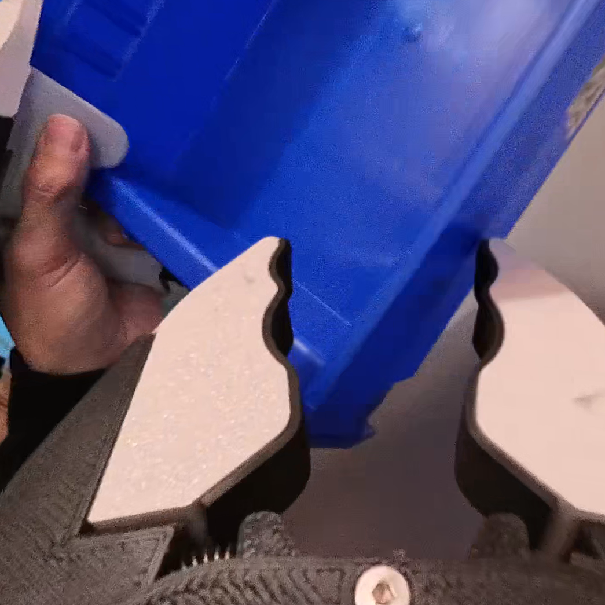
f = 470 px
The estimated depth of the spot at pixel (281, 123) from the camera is 24 cm.
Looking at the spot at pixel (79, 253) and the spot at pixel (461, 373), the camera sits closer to the spot at pixel (79, 253).
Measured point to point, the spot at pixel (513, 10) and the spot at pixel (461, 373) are 23 cm apart.
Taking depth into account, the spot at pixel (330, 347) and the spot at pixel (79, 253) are 13 cm apart.
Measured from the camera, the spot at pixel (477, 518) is 25 cm away.
